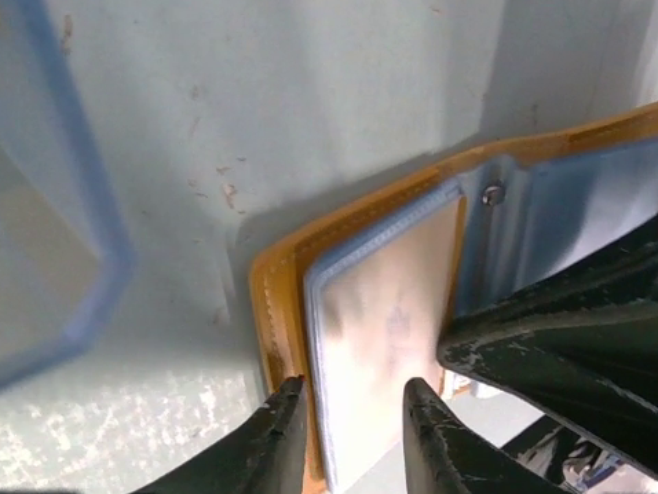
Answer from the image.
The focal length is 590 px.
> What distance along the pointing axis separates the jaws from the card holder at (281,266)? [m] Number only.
0.013
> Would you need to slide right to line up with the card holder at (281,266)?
no
